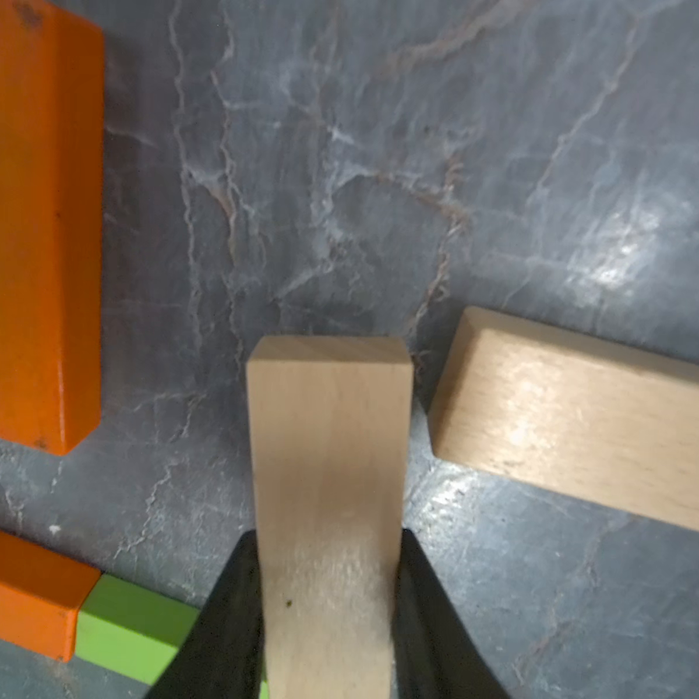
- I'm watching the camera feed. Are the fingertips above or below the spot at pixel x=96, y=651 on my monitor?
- above
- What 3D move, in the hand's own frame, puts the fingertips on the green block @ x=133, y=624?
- left 6.7 cm, down 4.9 cm, forward 1.3 cm
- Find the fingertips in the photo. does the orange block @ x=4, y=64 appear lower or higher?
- higher
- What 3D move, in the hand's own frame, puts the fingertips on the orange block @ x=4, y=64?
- left 6.4 cm, up 9.8 cm, forward 2.7 cm
